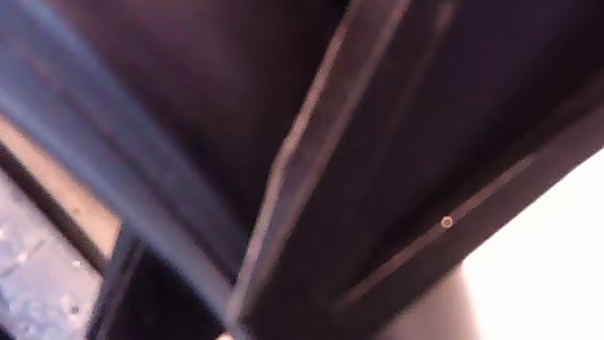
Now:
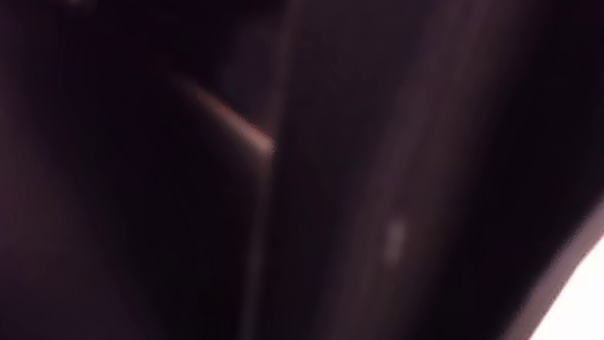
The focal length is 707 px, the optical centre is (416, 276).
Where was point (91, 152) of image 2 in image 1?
moved
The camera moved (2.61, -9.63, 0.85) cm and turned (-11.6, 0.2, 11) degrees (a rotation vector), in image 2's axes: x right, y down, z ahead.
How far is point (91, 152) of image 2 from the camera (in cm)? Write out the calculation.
Match in image 1: it moved, so can't triangulate
Estimated depth ≈ 6.7 cm
